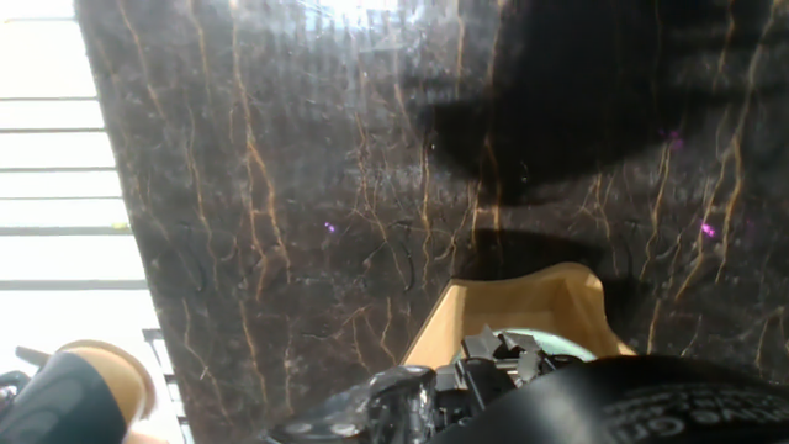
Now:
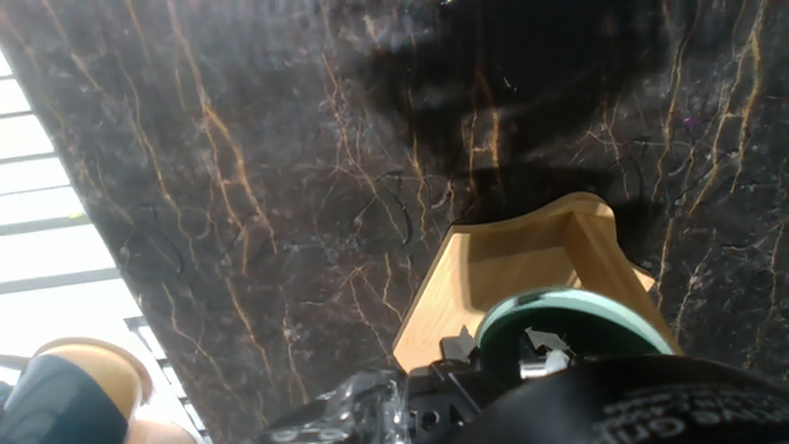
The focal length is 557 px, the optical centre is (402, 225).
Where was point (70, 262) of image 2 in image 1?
[106, 267]
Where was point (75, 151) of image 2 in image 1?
[132, 167]
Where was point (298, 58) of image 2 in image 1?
[334, 112]
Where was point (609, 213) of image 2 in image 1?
[598, 285]
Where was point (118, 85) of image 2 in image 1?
[180, 117]
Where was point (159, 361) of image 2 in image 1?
[166, 377]
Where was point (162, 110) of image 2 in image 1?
[212, 142]
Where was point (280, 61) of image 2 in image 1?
[319, 112]
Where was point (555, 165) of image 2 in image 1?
[550, 234]
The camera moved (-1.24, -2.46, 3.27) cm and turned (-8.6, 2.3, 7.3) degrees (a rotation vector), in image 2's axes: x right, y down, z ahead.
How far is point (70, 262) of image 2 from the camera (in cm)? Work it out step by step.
Same point in image 1: (106, 267)
Lens distortion: small
With the camera's turn undone = (106, 267) rotated by (8.6, -2.3, -7.3) degrees = (81, 223)
Disparity in y = 223 - 262 = -39 px
Pixels from centre = 223 - 225 = -2 px
Depth = (focal length * move down - pixels from centre * move ahead) / disparity = (557 * (-2.46) - (-2) * 3.27) / (-39) = (-1370.22 - (-6.54)) / (-39) = -1363.68 / (-39) = 35.0 cm
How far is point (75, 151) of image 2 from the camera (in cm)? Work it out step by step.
Same point in image 1: (132, 167)
Lens distortion: small
With the camera's turn undone = (132, 167) rotated by (8.6, -2.3, -7.3) degrees = (86, 117)
Disparity in y = 117 - 151 = -34 px
Pixels from centre = 117 - 225 = -108 px
Depth = (focal length * move down - pixels from centre * move ahead) / disparity = (557 * (-2.46) - (-108) * 3.27) / (-34) = (-1370.22 - (-353.16)) / (-34) = -1017.06 / (-34) = 29.9 cm
